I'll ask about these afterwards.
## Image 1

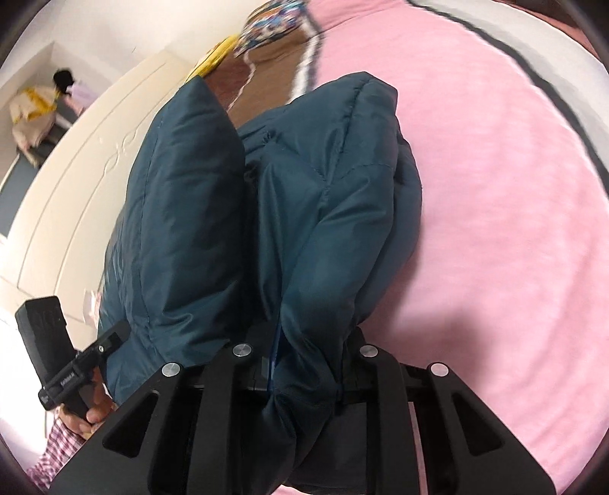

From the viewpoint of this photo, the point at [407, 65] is 232 millimetres away.
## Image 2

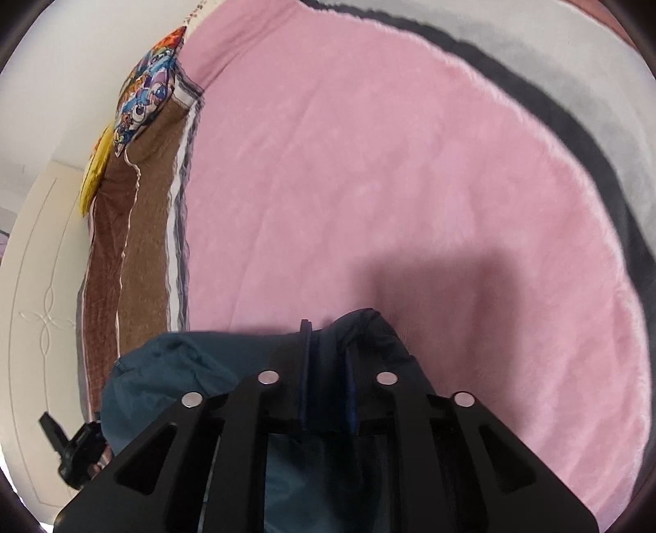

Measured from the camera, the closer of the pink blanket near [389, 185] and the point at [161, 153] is the pink blanket near [389, 185].
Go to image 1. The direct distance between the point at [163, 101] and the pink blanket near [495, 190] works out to 1459 millimetres.
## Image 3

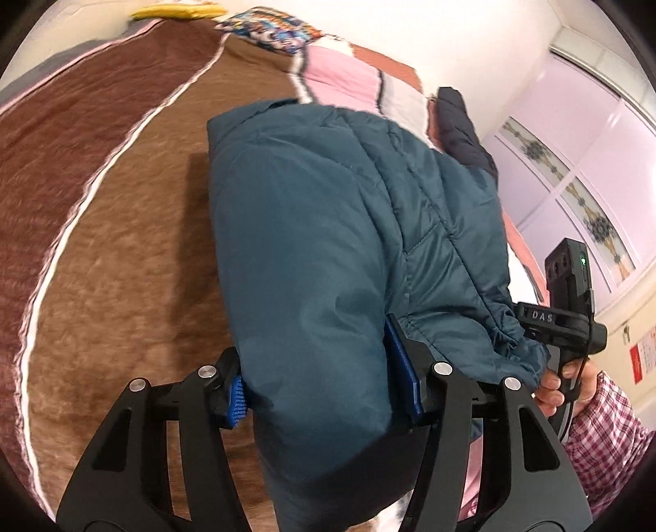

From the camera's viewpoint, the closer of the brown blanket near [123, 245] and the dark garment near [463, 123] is the brown blanket.
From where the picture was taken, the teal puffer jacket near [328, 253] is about 109 millimetres away.
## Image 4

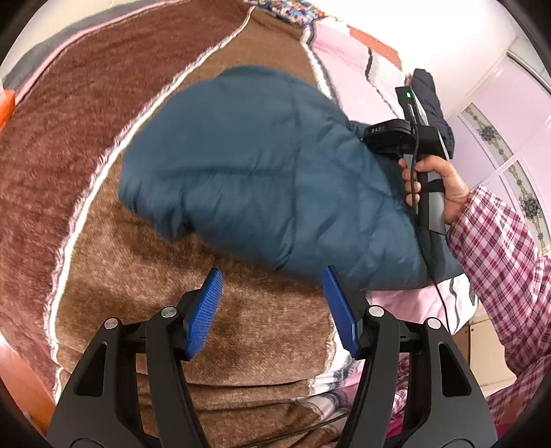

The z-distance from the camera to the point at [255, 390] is 170 millimetres.
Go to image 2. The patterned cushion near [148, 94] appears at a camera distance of 473 millimetres.
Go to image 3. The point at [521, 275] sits 604 millimetres from the camera.
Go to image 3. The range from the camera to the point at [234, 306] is 103 millimetres.
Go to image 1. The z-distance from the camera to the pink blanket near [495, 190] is 136 millimetres.
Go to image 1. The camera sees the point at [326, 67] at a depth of 360 millimetres.
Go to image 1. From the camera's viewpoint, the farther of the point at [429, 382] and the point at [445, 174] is the point at [445, 174].
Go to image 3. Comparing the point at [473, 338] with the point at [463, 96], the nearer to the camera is the point at [473, 338].
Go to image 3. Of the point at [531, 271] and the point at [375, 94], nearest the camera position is the point at [531, 271].
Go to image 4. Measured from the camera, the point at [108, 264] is 143 millimetres away.
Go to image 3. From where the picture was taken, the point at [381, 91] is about 937 millimetres away.
